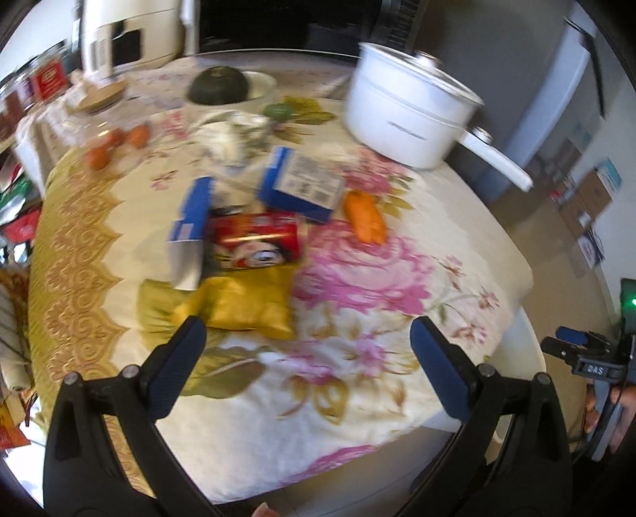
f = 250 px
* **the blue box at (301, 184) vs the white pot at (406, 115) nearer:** blue box
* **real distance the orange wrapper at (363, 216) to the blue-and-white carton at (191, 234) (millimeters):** 192
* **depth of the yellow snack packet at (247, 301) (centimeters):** 21
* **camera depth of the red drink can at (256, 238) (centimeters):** 21
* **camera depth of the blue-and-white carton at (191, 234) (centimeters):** 15
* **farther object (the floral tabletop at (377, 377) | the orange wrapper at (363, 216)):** orange wrapper
